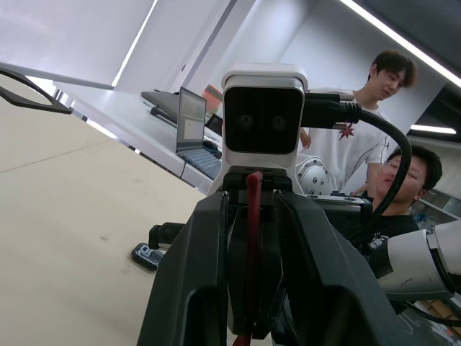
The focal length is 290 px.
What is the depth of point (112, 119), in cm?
95.0
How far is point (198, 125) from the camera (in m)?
1.17
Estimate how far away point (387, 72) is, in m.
1.17
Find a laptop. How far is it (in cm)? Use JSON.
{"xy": [191, 151], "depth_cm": 108.9}
